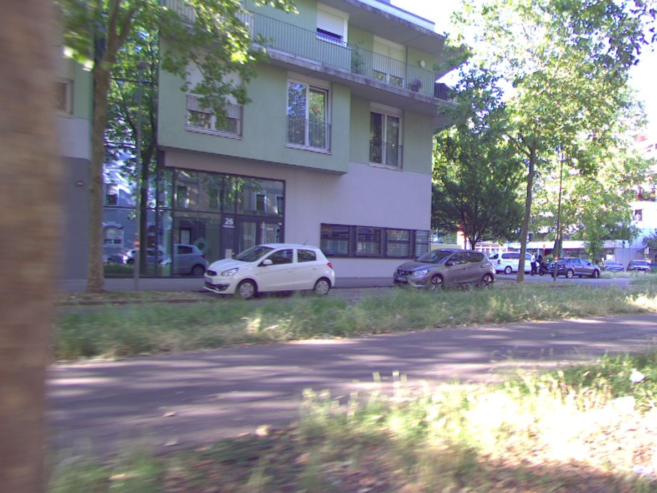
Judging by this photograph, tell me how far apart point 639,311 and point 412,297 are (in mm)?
6020

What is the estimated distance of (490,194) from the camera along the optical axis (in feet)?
94.9

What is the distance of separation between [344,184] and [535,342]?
17390 millimetres

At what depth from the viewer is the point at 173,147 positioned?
19822 millimetres

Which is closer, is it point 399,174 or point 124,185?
point 399,174

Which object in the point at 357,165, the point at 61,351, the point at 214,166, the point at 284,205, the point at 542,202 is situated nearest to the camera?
the point at 61,351

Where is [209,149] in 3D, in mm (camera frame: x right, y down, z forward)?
(-4058, -3234, 19868)

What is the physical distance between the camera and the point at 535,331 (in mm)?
8448

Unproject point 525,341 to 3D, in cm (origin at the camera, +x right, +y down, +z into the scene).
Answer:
(278, 129, 748)

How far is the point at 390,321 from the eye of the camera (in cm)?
858

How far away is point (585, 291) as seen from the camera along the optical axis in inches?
552

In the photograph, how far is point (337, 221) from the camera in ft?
78.6

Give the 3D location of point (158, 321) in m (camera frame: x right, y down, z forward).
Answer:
(-2.30, 1.00, 7.90)

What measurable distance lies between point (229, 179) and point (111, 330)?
58.8ft

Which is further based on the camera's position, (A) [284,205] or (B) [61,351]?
(A) [284,205]

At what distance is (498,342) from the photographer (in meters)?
7.30

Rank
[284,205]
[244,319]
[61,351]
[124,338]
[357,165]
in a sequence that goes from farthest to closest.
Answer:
[357,165] > [284,205] > [244,319] > [124,338] > [61,351]

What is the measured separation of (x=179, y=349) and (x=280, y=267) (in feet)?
30.5

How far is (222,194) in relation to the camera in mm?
21015

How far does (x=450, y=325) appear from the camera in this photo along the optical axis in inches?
351

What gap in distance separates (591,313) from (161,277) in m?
14.0

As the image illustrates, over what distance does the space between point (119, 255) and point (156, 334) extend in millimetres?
48107

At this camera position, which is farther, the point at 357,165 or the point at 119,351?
the point at 357,165
